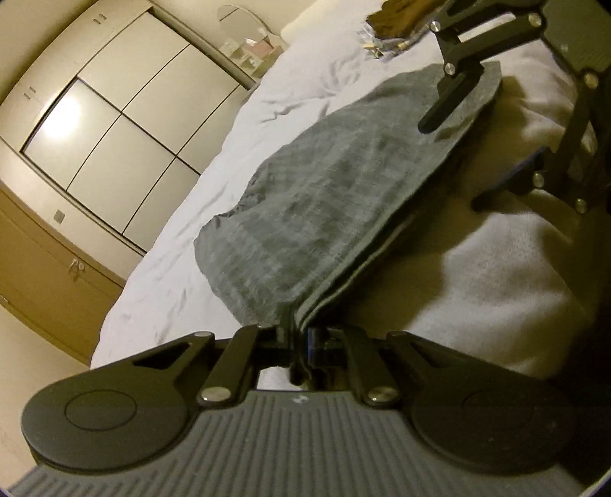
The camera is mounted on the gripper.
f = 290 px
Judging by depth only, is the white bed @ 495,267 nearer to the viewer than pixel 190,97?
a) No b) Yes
b) Yes
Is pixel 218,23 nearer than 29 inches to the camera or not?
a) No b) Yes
a) No
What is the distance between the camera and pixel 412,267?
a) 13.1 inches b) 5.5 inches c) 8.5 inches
b) 5.5 inches
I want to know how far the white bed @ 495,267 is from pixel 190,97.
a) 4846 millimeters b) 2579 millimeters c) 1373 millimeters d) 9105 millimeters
b) 2579 millimeters
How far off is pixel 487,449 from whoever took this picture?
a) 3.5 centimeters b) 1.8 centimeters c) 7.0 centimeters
a) 3.5 centimeters
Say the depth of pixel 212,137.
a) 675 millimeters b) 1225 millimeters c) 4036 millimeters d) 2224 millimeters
d) 2224 millimeters
